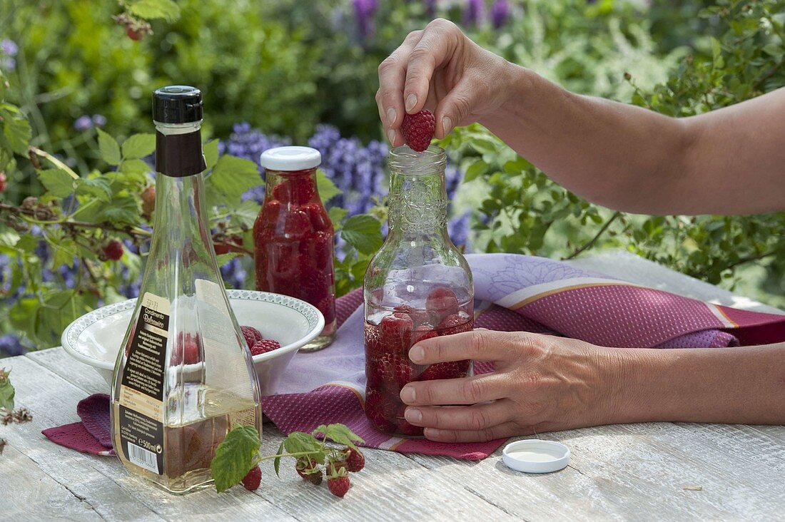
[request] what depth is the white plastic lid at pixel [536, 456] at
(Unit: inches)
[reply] That's 40.7 in.
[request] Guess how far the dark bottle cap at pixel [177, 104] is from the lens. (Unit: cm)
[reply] About 91.1 cm.
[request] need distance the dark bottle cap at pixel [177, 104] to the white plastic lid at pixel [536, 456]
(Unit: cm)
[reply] About 36.3 cm.
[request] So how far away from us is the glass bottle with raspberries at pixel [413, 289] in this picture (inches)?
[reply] Maybe 42.5 in.
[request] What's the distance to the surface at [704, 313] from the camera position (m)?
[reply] The camera is 1.216 m from the surface at [704, 313].
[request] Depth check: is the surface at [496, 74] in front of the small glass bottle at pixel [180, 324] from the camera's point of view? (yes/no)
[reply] No
